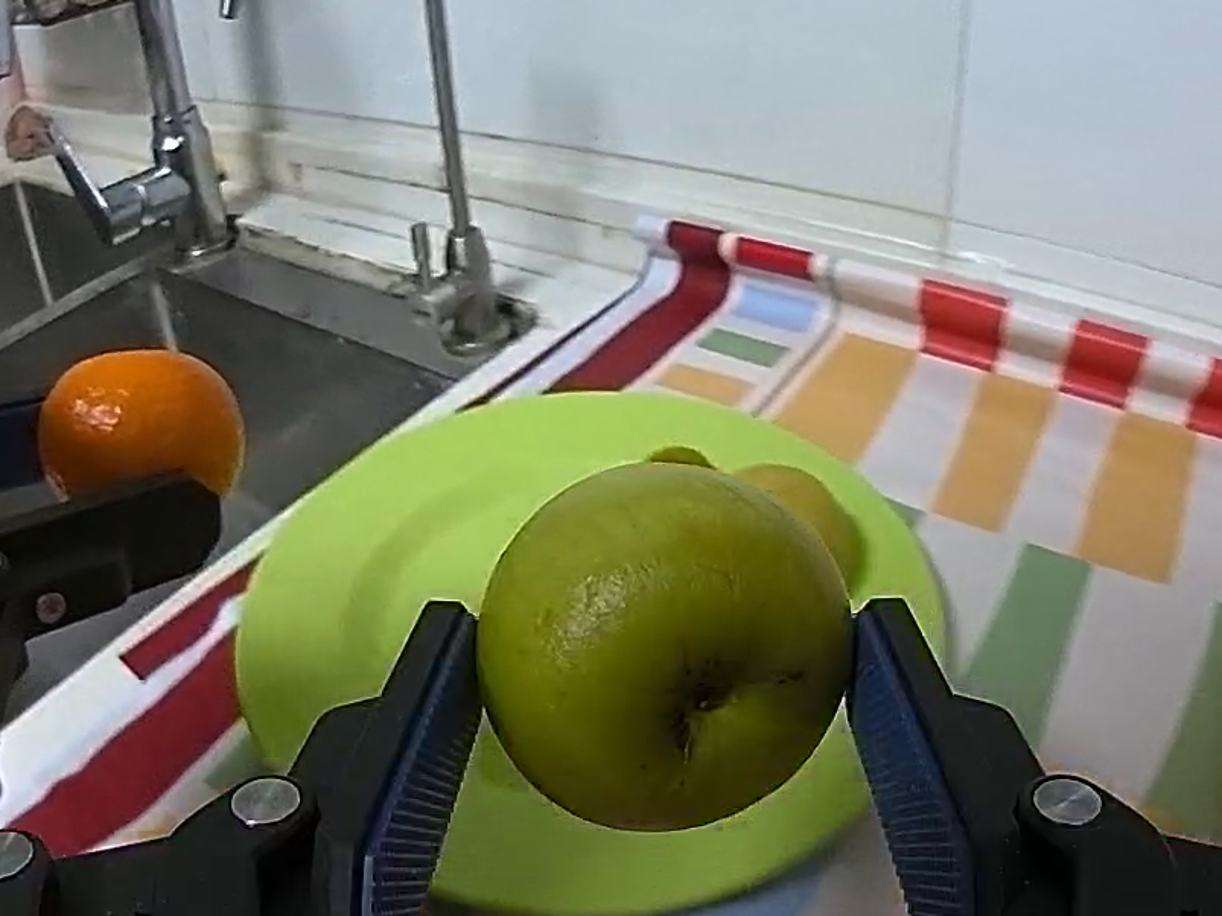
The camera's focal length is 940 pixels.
Query: Quick check: width of the green apple seen at <662, 615> in millimeters? Number only.
Result: 45
Query: How far does the lime plate lie from the point of view of this shot in millimeters? Number only.
Result: 324
Query: How far apart are the lime plate seen at <408, 527> and the green apple seen at <662, 615> in real space, point to point in millimeters? Number only.
Result: 242
